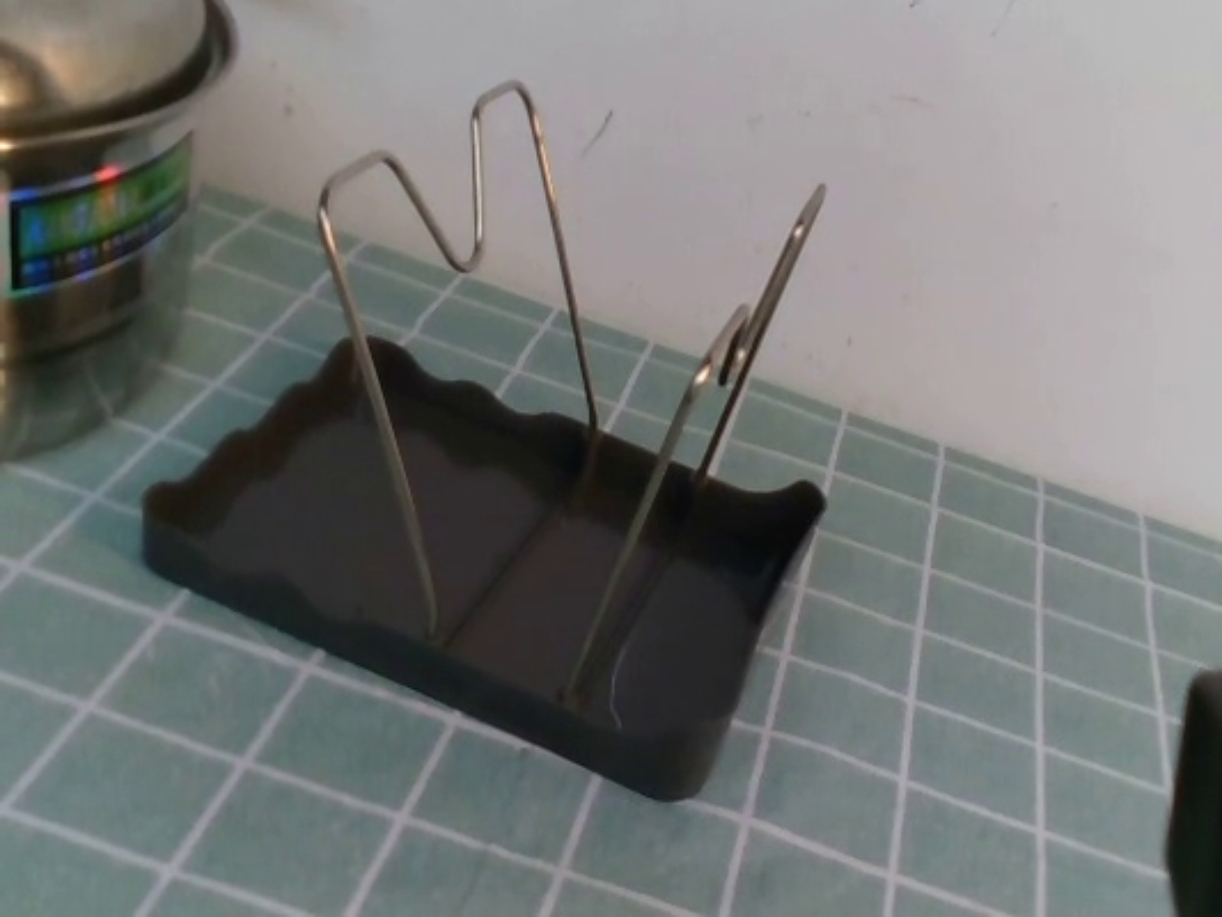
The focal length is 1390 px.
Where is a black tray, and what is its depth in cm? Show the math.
Position in the image: (283, 528)
Edge pixels: (249, 431), (752, 649)
Apparent size = √((752 − 249)² + (649 − 431)²) = 548 px
Physical size ≈ 19.7 cm
Depth = focal length × physical size / apparent size = 1390 × 19.7 / 548 = 50.0 cm
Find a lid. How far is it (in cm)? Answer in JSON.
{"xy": [104, 12], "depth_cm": 44.3}
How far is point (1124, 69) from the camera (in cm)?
54.7
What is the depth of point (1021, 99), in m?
0.561
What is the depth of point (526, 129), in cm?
61.5
